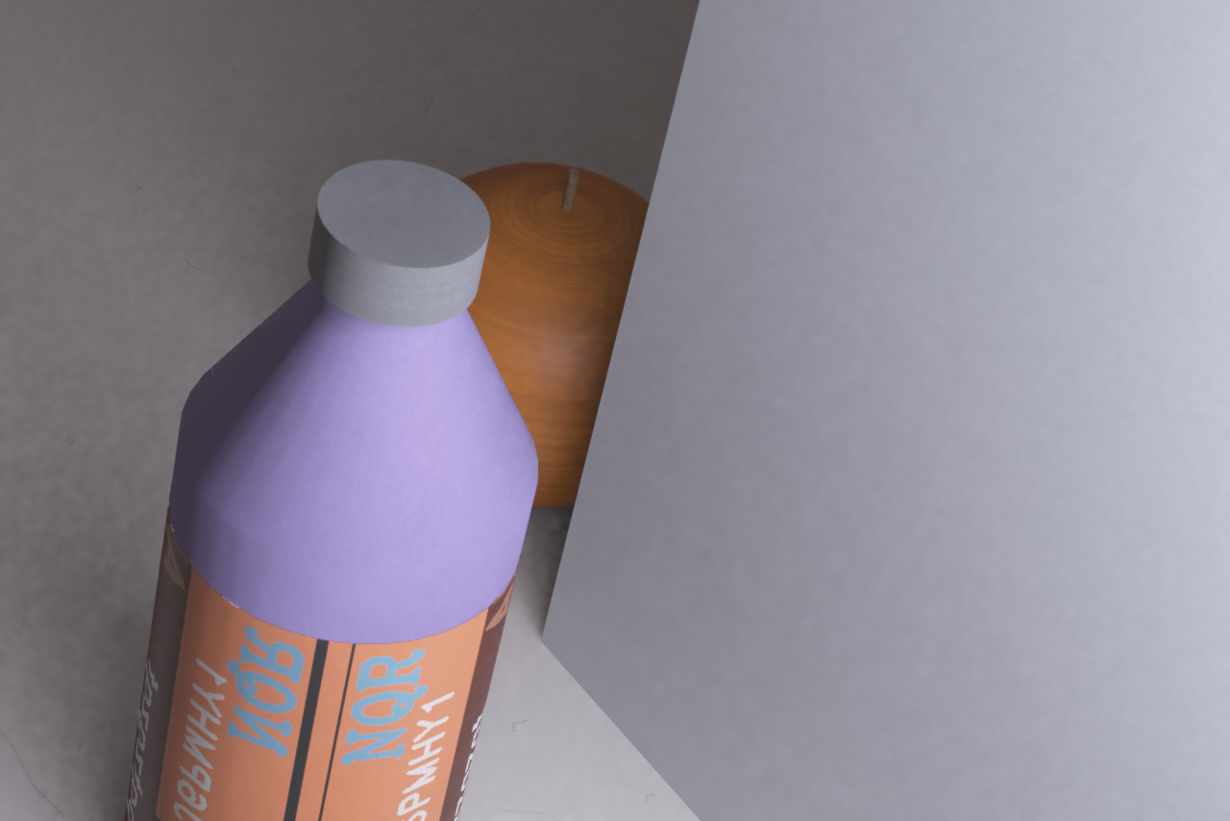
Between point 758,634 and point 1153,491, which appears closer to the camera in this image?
point 1153,491

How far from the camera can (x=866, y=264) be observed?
24.07 inches

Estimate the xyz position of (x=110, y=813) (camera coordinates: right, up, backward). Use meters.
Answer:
(-0.105, -0.084, -0.679)

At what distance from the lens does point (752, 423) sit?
654 mm

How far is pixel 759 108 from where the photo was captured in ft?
2.048

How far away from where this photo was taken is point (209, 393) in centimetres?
58.4

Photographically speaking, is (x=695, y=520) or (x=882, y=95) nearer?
(x=882, y=95)

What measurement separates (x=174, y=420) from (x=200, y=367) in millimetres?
21

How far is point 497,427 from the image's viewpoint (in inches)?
22.84

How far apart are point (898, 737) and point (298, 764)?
123 mm

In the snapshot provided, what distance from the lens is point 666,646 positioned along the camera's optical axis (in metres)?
0.701

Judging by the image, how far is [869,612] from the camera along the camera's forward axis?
25.21 inches

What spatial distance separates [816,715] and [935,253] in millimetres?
116

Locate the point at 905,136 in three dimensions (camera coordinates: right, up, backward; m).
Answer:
(0.053, 0.050, -0.592)

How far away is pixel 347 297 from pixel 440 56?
14.38 inches

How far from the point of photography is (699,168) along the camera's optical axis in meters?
0.645

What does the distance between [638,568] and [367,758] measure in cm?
11.7

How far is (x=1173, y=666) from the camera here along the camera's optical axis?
57.4 centimetres

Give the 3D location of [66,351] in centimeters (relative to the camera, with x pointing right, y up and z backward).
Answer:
(-13.2, 1.4, -78.6)

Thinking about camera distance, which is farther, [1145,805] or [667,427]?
[667,427]
